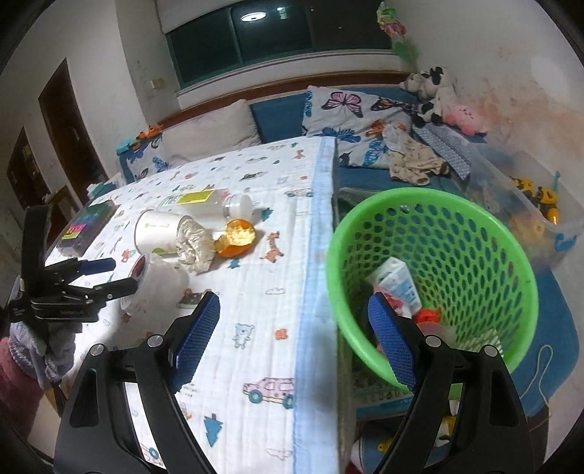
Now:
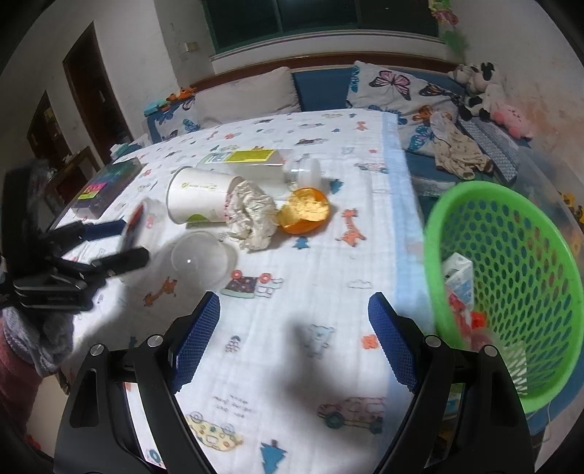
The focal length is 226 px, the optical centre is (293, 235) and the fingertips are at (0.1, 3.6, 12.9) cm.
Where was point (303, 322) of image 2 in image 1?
[231, 322]
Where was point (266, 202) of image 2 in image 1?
[201, 235]
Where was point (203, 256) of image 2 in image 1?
[164, 280]
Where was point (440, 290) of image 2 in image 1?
[336, 289]
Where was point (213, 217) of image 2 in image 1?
[169, 249]
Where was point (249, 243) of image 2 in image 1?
[194, 267]
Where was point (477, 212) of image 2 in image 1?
[400, 216]
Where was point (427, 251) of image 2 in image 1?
[328, 259]
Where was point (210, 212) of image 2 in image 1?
[167, 246]
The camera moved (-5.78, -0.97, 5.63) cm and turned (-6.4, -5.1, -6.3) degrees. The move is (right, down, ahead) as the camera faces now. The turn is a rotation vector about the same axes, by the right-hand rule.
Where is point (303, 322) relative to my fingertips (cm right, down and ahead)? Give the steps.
Same point in image 1: (231, 322)
Lens distortion: too large to triangulate
Depth by eye ≈ 16.5 cm
Right of the camera ≈ 0.7 cm
Down from the camera ≈ 6.7 cm
From the fingertips = (right, down, depth) - fingertips = (0.7, 6.7, 16.5) - (0.1, 3.6, 12.9) = (0.6, 3.1, 3.6) cm
Would closing now pinch that exact spot? no
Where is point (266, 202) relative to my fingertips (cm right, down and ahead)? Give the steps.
Same point in image 1: (201, 235)
Lens distortion: too large to triangulate
Depth by eye ≈ 19.3 cm
Right of the camera = (x - centre x) × depth / focal length = (266 - 293) × 19.3 / 226 = -2.3 cm
Down from the camera = (y - centre y) × depth / focal length = (202 - 235) × 19.3 / 226 = -2.8 cm
From the fingertips = (right, down, depth) - fingertips = (-2.3, -2.8, 19.3) - (0.1, 3.6, 12.9) = (-2.4, -6.4, 6.4) cm
Would closing now pinch that exact spot? no
